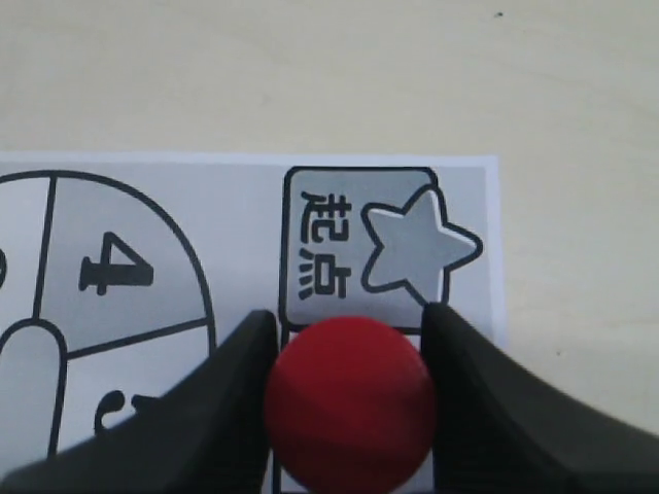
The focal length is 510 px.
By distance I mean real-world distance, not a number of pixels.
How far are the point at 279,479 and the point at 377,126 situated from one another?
11.2 cm

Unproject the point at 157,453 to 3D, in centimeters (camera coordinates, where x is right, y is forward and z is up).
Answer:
(-2.0, 6.1, -2.7)

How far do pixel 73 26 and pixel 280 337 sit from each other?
0.131 m

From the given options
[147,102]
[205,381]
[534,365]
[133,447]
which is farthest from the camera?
[147,102]

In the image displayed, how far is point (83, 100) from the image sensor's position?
174mm

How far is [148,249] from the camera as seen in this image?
0.162m

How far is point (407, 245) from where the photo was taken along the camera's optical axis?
0.525 ft

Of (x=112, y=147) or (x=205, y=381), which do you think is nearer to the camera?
(x=205, y=381)

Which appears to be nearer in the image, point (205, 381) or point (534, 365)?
point (205, 381)

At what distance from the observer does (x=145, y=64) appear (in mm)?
176

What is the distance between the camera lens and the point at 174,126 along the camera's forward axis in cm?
17.1

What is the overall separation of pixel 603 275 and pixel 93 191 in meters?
0.163

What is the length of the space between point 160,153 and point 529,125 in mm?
122

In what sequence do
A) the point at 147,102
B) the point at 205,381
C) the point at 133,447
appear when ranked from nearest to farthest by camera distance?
the point at 133,447
the point at 205,381
the point at 147,102

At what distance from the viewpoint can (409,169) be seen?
0.165m

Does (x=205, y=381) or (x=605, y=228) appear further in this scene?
(x=605, y=228)

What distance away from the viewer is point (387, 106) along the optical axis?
0.170m

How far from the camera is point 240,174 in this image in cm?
16.7

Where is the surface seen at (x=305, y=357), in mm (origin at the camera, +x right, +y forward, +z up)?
(-5, 100, -26)

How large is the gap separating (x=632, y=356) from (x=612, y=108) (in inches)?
3.10

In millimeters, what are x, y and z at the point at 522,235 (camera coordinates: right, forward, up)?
(61, 160, -3)

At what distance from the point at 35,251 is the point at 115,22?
0.274ft

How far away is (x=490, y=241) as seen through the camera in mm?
159
